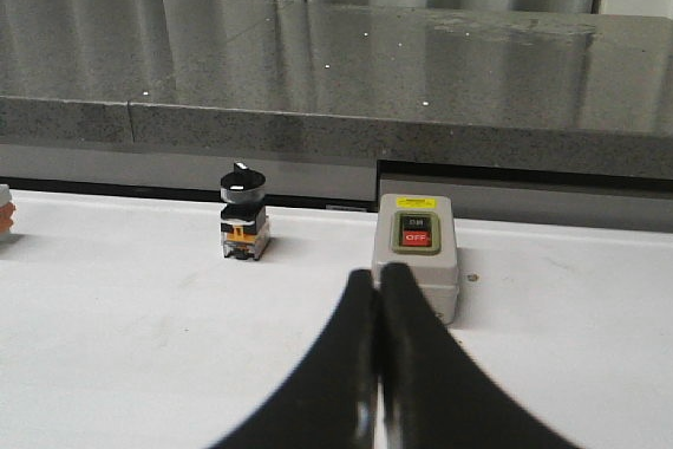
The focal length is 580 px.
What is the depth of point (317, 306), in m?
0.414
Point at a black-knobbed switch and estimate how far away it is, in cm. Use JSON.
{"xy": [243, 213], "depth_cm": 44.5}
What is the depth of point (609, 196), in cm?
51.4
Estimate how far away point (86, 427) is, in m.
0.314
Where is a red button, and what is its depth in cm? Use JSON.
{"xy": [417, 239], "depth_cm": 40.2}
